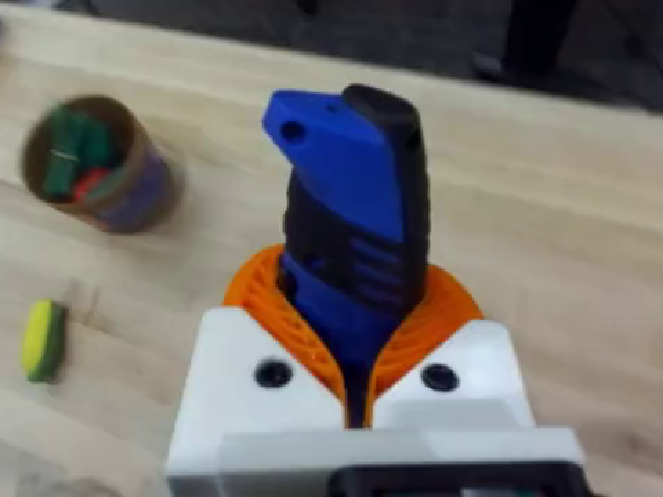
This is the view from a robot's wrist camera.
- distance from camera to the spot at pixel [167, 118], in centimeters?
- Around 67.5 cm.
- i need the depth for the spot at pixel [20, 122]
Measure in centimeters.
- The depth is 71.1 cm.
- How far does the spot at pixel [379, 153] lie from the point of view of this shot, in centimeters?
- 14.0 cm.
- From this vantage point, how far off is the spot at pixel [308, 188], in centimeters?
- Approximately 15.3 cm.
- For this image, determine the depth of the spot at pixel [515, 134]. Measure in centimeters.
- It's roughly 58.8 cm from the lens.
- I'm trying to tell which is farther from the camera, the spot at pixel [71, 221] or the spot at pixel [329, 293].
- The spot at pixel [71, 221] is farther.
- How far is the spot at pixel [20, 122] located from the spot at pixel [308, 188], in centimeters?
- I get 72.1 cm.
